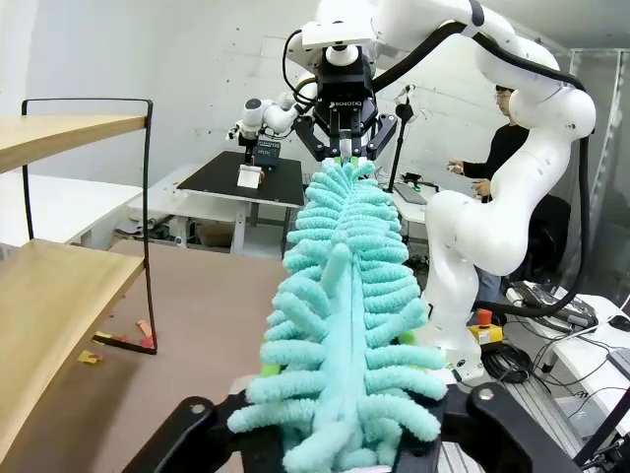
What's the camera depth reading for pixel (315, 45)? No need to be exact.
=> 354 mm
How far into the scene is pixel (101, 297), counting from the camera? No need to be exact.
=> 333 mm
how much further back is pixel (396, 198) compared to pixel (123, 384)
No need to be exact.
=> 1649 mm
Does the camera see pixel (209, 293) at a greater distance than pixel (329, 118)? (yes/no)
=> yes
So how far away from us is pixel (160, 312) in this picture? No need to be exact.
=> 576 mm
What distance is there between pixel (209, 293) and pixel (315, 45)? No need to be exact.
=> 489 mm
